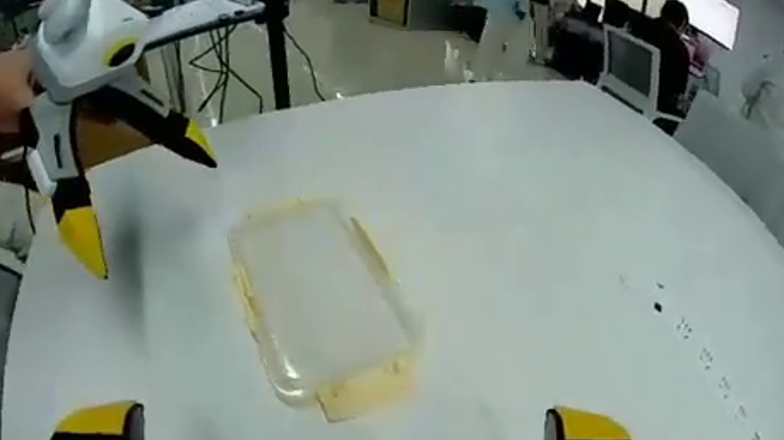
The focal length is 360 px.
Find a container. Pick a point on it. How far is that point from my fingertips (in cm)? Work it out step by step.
Where the fingertips would meet: pixel (371, 383), depth: about 12.8 cm
Container: pixel (319, 303), depth: about 26.6 cm
Ahead = object depth - fingertip depth = 26.6 - 12.8 = 13.8 cm
Right of the fingertips: about -2.8 cm
Down from the fingertips: about -0.5 cm
Straight-line distance = sqrt(ahead^2 + right^2 + down^2) = sqrt(13.8^2 + (-2.8)^2 + (-0.5)^2) = 14.1 cm
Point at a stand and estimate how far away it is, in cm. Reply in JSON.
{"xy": [276, 29], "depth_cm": 67.7}
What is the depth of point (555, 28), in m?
2.798
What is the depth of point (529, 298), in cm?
26.4
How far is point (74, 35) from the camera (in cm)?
15.6
